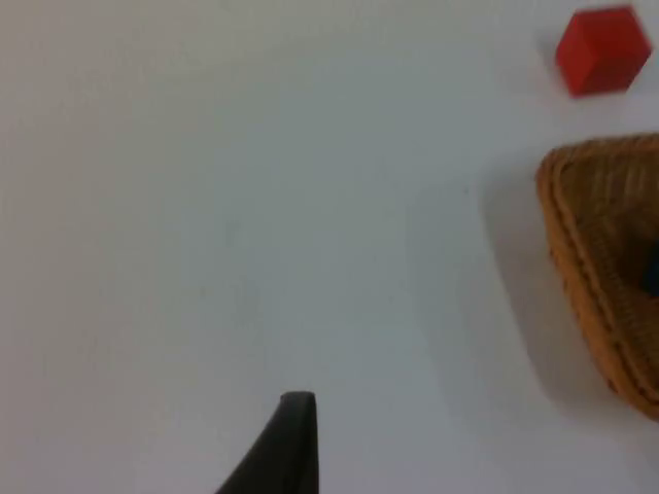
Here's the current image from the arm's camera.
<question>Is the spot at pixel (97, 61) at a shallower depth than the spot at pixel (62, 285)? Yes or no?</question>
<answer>no</answer>
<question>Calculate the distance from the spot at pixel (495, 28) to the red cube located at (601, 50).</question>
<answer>10.4 cm</answer>
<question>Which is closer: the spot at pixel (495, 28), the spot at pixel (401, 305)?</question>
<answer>the spot at pixel (401, 305)</answer>
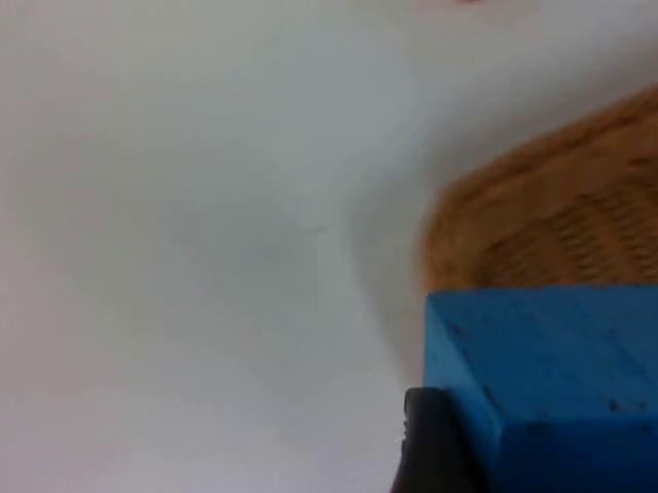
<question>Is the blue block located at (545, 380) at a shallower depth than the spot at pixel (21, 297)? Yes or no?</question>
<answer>yes</answer>
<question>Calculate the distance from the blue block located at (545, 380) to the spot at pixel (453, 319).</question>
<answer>2.3 cm</answer>
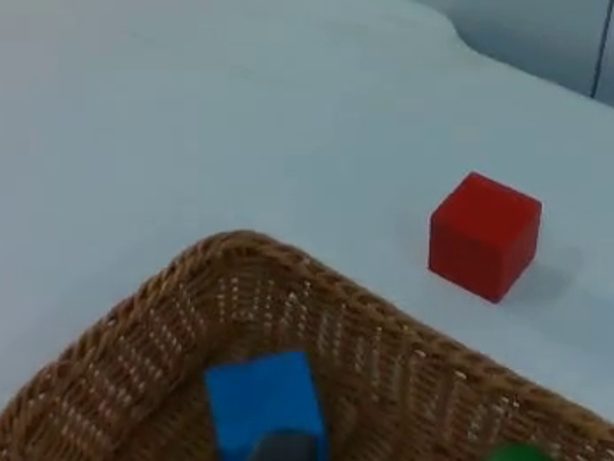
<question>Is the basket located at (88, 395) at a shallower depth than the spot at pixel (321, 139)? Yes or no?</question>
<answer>yes</answer>
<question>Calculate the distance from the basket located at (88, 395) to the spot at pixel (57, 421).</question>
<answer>2.1 cm</answer>
